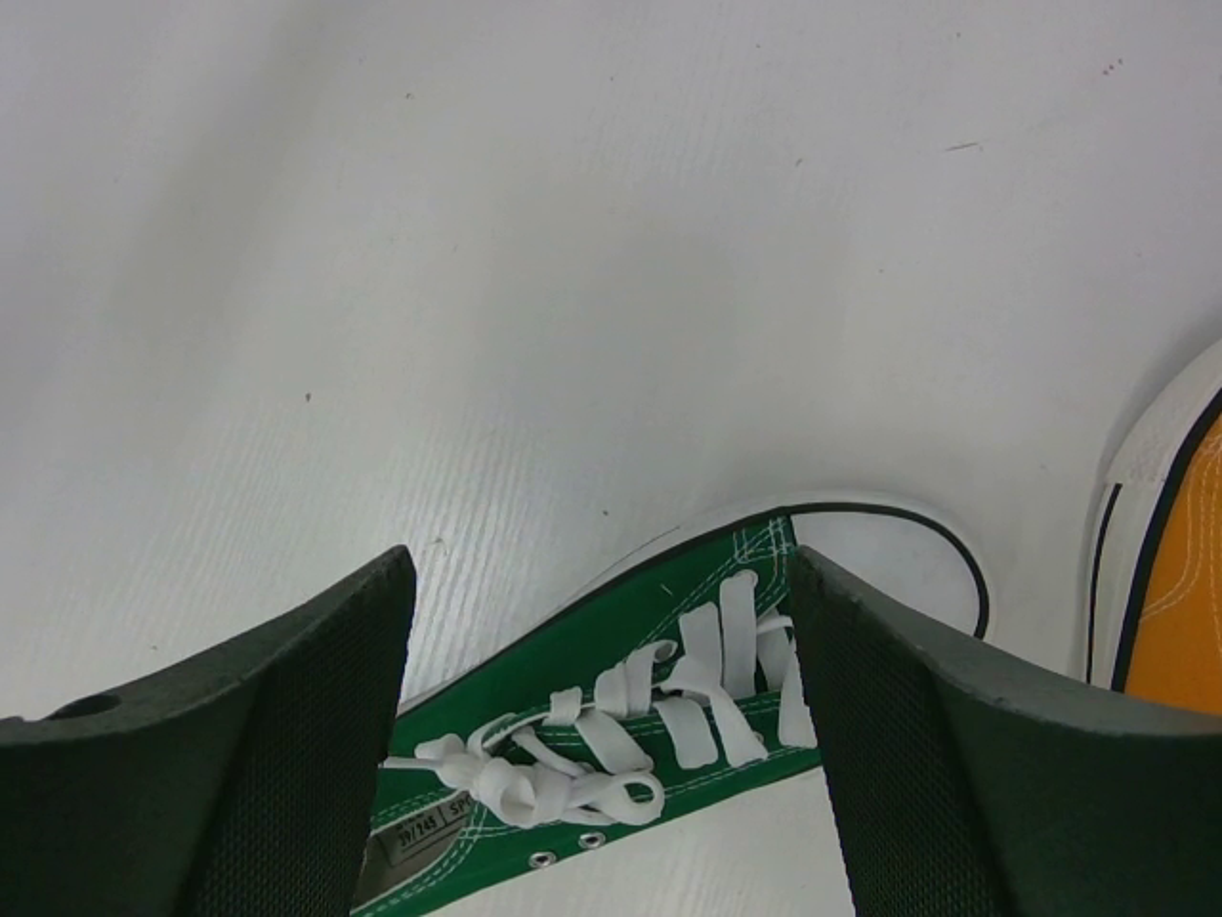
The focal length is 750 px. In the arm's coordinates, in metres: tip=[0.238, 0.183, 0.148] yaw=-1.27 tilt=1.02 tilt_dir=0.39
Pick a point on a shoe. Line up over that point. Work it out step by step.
Shoe: pixel (652, 705)
Going straight down, the gripper lands at: (644, 567)
Gap right in the image ≈ 0.005 m
Gap up in the image ≈ -0.040 m
Image right, in the arm's axes = (cos(yaw), sin(yaw)) = (cos(-1.27), sin(-1.27)) = (0.296, -0.955)
Image up, in the arm's axes = (-sin(yaw), cos(yaw)) = (0.955, 0.296)
Move = gap right * image right + gap up * image up = 0.005 * (0.296, -0.955) + (-0.040) * (0.955, 0.296) = (-0.037, -0.017) m
Goal = tip + move = (0.238, 0.183) + (-0.037, -0.017) = (0.201, 0.166) m
Length of the move = sqrt((-0.037)^2 + (-0.017)^2) = 0.041 m
Already lined up (within 0.02 m)? 0.041 >= 0.02, so no
